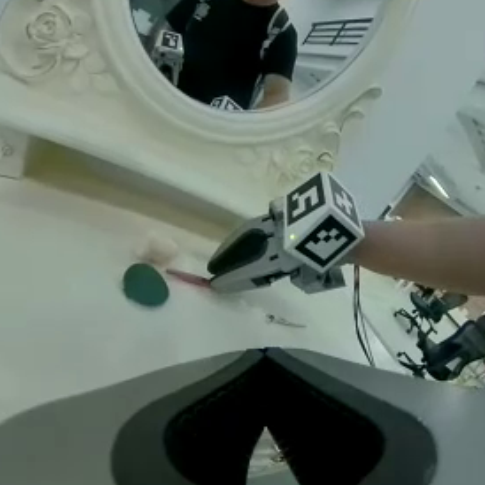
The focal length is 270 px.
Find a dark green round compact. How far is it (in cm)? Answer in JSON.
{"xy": [144, 285], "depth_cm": 28.8}
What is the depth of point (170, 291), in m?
0.317
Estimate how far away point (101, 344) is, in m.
0.209
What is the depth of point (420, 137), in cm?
63.9
